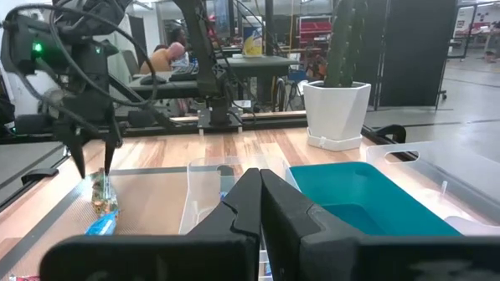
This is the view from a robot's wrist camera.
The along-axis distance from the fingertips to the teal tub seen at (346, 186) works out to 10.1 inches.
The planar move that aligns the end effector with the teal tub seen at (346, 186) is 6.3 inches to the right and 6.4 inches down.
